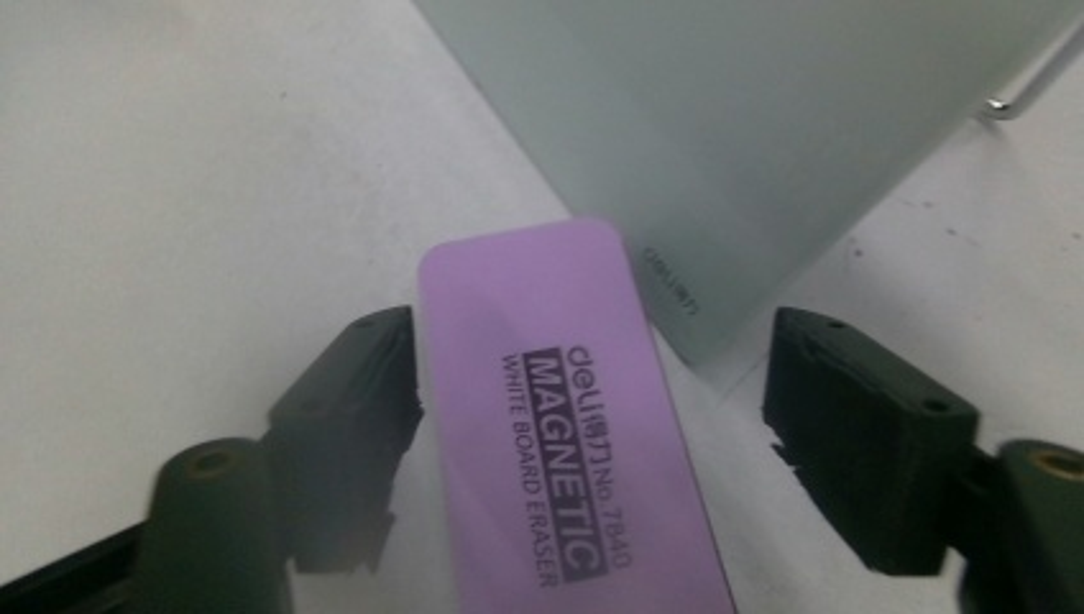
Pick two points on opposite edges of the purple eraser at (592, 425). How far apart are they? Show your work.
Actual size: about 4.9 cm
Endpoints: (441, 449), (674, 413)
Size in the image = sqrt((674 - 441)^2 + (449 - 413)^2) = 236 px
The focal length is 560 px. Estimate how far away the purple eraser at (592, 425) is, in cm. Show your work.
Distance = focal length * actual size / size in the image = 560 * 4.9 / 236 = 11.6 cm
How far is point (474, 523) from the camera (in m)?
0.11
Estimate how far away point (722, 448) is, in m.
0.14
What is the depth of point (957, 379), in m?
0.15
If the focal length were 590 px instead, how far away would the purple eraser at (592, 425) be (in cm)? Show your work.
Distance = focal length * actual size / size in the image = 590 * 4.9 / 236 = 12.2 cm
